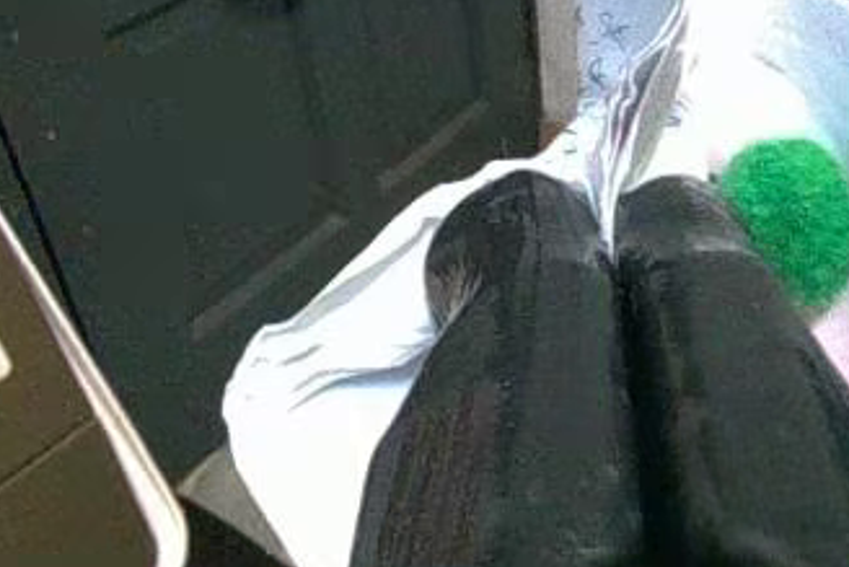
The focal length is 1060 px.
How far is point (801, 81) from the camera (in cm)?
12.6
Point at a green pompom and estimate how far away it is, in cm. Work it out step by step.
Location: (788, 192)
Opposite edges: (757, 143), (848, 284)
Span in pixels = √((848 − 757)² + (284 − 143)²) = 168 px
Real span ≈ 1.9 cm
Distance from the camera = focal length × real span / span in pixels = 1060 × 1.9 / 168 = 12.0 cm
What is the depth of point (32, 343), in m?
0.373
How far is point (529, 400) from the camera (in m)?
0.064
